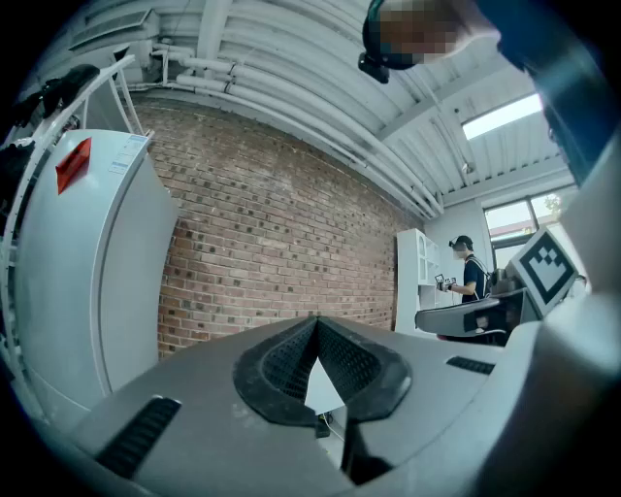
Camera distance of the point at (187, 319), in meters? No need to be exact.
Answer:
0.64 meters
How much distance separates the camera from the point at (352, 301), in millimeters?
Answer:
1256 millimeters
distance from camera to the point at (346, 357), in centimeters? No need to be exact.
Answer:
7 centimeters
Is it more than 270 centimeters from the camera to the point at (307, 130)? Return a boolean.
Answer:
False
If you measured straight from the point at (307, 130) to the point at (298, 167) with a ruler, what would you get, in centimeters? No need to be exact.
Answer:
36 centimeters
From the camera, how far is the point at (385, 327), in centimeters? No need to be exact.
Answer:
144 centimeters
